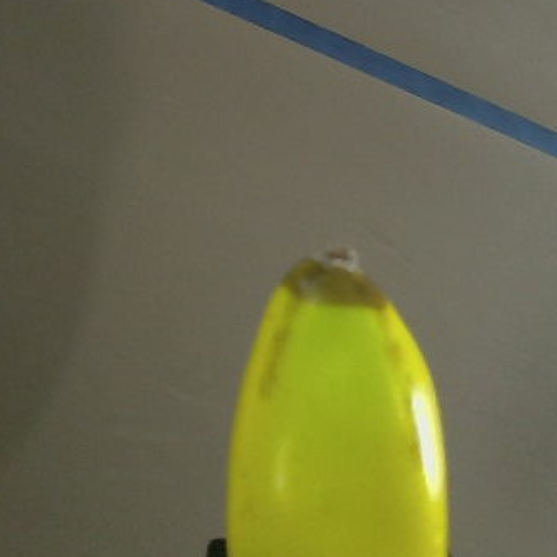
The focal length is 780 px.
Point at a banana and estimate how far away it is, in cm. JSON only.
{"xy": [337, 472], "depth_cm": 12.2}
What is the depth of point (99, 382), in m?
0.286
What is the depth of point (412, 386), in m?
0.123
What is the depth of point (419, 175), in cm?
31.4
